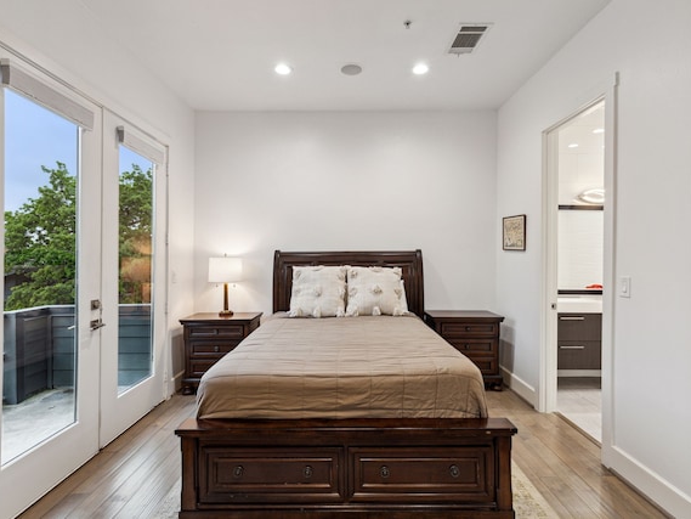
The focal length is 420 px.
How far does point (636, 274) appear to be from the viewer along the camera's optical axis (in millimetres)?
2428

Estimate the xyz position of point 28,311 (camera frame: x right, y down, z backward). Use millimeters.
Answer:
(-1710, 282, -2273)

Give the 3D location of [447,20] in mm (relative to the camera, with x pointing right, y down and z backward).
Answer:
(695, -1627, -2870)

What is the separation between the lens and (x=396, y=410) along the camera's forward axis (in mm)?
2155

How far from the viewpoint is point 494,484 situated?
2.06 metres

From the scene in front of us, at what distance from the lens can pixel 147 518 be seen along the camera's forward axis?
214 cm

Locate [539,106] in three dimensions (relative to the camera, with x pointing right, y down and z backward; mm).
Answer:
(1692, -1331, -3672)

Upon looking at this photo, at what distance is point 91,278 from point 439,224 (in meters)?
3.38

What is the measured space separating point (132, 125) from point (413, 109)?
9.26 ft

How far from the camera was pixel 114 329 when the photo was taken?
3.06m

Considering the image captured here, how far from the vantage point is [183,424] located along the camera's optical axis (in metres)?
2.12

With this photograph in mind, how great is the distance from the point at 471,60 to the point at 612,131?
1.34 m

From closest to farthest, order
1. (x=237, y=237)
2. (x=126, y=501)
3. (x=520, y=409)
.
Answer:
(x=126, y=501)
(x=520, y=409)
(x=237, y=237)

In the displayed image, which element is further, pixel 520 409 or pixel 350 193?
pixel 350 193

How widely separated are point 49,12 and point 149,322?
7.76 ft

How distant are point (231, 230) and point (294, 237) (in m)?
0.71

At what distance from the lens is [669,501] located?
214 cm

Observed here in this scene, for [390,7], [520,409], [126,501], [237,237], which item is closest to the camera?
[126,501]

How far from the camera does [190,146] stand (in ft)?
15.0

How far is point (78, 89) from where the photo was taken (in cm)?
262

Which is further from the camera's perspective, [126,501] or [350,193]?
[350,193]

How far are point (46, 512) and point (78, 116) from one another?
2231 millimetres
